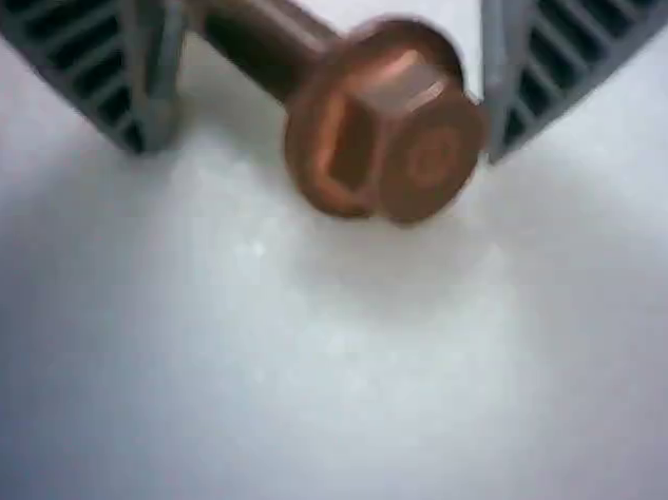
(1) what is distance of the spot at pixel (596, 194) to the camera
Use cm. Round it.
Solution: 11 centimeters
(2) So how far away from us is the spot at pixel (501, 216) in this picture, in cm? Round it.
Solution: 11 centimeters
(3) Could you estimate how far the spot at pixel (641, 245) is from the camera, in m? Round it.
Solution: 0.11 meters
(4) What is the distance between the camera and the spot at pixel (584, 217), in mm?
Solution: 106 millimeters
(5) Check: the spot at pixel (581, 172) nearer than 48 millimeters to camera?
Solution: no
